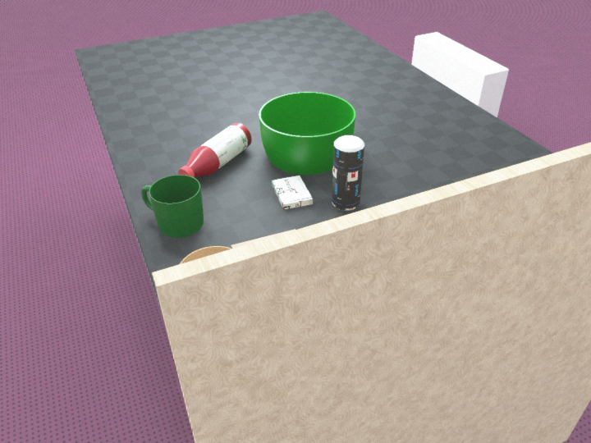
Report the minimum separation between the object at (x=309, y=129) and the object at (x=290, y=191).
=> 19 mm
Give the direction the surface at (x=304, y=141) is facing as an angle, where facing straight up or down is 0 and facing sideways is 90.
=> 89°
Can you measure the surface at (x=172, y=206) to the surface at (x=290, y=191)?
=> 237 mm
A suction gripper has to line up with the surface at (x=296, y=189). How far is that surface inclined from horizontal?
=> 0°
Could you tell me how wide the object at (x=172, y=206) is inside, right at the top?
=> 85 mm
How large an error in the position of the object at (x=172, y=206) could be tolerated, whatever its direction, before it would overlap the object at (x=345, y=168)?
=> 238 mm
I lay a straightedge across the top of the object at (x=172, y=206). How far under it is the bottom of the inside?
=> 75 mm
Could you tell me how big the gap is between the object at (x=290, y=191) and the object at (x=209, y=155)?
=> 114 mm
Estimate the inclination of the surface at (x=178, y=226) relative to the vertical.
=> 3°
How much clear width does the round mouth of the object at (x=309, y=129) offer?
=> 193 mm
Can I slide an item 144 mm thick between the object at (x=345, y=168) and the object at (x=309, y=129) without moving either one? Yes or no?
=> No
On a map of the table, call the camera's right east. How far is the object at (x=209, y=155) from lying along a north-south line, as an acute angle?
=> 33°
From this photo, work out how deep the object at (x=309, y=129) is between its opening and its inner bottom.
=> 88 mm
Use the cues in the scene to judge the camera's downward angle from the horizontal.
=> 39°
